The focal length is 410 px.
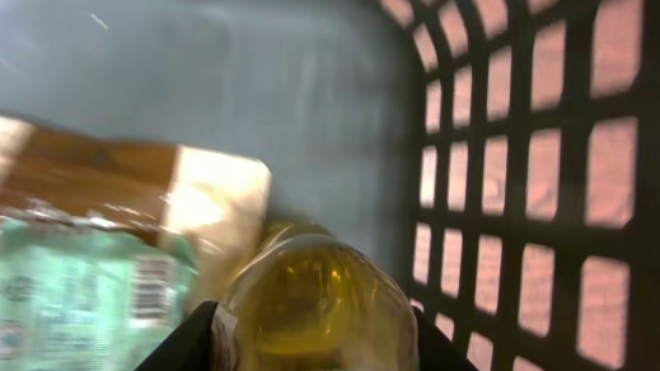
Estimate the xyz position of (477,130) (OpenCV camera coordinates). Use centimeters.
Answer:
(6.0, -2.2, 17.0)

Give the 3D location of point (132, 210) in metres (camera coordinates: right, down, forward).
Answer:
(-0.086, 0.011, 0.175)

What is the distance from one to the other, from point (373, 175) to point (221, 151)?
79mm

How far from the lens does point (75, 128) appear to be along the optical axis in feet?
0.620

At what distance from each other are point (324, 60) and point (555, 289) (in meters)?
0.147

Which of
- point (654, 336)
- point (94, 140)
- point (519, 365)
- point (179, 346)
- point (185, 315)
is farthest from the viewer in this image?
point (94, 140)

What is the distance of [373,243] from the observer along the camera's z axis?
0.217 metres

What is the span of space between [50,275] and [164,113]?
0.088 m

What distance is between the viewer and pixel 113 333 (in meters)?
0.155

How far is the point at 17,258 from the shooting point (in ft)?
0.497

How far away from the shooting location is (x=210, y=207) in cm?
19.2

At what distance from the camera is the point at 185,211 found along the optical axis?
185 mm

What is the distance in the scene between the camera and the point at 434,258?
0.632ft

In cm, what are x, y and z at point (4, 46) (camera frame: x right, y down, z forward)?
(-15.3, -6.5, 18.3)

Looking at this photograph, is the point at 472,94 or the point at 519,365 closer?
the point at 519,365

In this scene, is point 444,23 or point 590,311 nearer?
point 590,311

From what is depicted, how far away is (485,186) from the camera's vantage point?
0.537ft

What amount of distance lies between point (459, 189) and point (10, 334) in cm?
18.3

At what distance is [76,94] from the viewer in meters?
0.190

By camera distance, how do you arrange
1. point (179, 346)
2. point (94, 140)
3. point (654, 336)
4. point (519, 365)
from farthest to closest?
1. point (94, 140)
2. point (519, 365)
3. point (654, 336)
4. point (179, 346)

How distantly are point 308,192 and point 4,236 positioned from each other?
131 mm

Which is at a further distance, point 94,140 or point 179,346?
point 94,140
